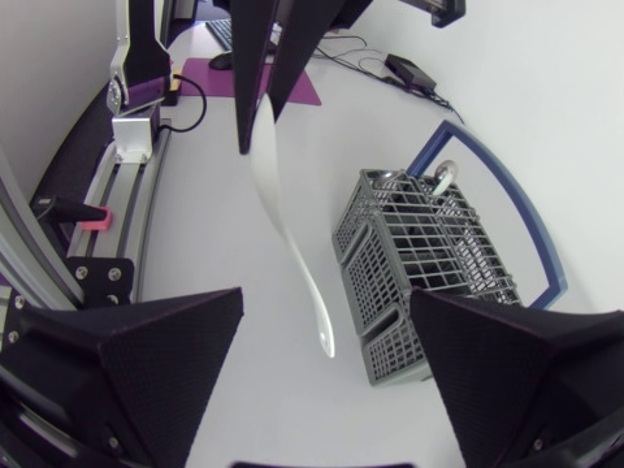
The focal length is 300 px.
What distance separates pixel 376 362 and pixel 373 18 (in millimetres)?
1849

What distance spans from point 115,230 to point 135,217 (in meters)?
0.030

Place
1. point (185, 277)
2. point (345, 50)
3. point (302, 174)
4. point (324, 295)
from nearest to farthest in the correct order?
1. point (185, 277)
2. point (324, 295)
3. point (302, 174)
4. point (345, 50)

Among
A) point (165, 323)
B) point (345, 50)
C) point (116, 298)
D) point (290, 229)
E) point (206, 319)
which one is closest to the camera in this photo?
point (165, 323)

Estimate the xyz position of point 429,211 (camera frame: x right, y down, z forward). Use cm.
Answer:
(13.0, -2.5, 30.9)

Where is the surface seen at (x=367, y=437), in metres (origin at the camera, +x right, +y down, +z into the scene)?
(0.053, 0.212, 0.250)

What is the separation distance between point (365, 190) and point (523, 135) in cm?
70.7

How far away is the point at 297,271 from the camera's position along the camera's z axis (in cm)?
36.1

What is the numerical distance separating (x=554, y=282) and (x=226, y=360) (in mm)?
297

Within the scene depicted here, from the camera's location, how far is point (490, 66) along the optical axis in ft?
2.430

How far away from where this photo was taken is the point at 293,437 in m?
0.237

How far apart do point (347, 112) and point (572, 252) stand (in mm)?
694

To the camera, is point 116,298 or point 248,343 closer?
point 116,298

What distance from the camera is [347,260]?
1.198 feet

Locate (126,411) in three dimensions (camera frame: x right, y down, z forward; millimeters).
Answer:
(-36, 34, 40)

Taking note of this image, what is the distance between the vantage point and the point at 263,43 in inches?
3.12

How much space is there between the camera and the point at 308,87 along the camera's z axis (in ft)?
2.309

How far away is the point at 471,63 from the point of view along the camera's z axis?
0.819 m

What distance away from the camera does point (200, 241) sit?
13.79 inches

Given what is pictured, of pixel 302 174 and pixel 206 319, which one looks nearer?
pixel 206 319

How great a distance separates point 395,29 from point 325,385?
1597 millimetres

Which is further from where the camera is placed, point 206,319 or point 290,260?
point 290,260

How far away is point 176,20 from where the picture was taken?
2.777 metres
